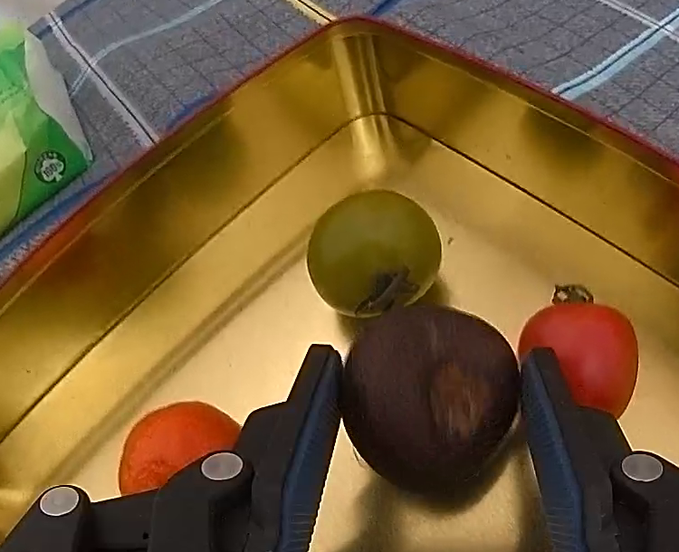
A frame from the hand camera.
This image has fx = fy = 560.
<question>Where in the image can you see the dark brown round fruit? Write null for anything that's not in the picture.</question>
<answer>x=431, y=403</answer>
<question>Find a red fruit. Give the pixel, then the depth in meters. Write null for anything that's not in the picture.</question>
<answer>x=582, y=356, 0.121 m</answer>
